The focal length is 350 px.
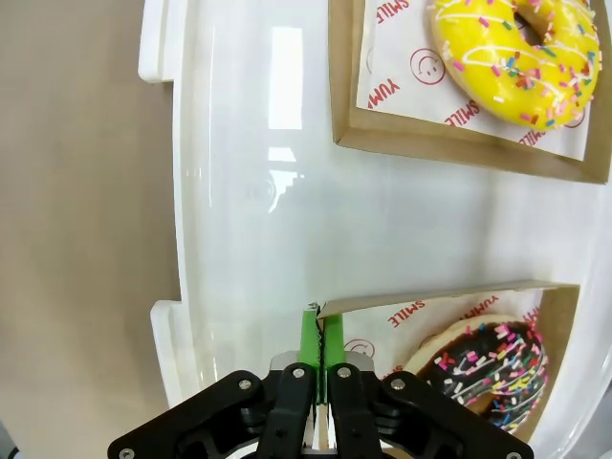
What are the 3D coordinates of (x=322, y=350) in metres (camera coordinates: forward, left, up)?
(0.121, -0.006, -0.041)

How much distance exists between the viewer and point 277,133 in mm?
148

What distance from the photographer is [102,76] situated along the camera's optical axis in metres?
0.143

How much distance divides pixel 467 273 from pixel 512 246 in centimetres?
3.0

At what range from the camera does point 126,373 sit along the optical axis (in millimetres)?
191

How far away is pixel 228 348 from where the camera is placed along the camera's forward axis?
0.175 m

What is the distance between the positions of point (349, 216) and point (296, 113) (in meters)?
0.053

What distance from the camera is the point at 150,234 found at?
167 millimetres

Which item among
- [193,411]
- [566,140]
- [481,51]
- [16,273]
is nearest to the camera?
[193,411]

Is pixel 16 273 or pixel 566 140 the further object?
pixel 16 273

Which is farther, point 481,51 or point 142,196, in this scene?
point 142,196

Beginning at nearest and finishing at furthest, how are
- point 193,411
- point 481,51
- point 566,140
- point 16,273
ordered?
1. point 193,411
2. point 481,51
3. point 566,140
4. point 16,273

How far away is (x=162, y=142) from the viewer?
15.4 centimetres

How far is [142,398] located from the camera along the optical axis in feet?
0.647

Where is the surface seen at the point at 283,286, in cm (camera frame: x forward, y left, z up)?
(16.7, 1.1, -2.4)

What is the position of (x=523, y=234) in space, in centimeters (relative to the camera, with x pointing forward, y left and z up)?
(16.2, -11.7, 0.1)

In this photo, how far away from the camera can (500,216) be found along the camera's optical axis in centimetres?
16.0

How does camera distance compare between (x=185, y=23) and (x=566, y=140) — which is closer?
(x=185, y=23)

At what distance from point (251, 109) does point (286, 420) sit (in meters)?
0.123

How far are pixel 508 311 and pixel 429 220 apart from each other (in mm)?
76

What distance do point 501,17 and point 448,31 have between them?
0.024 m

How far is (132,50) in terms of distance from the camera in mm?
140

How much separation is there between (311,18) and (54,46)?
14.5cm
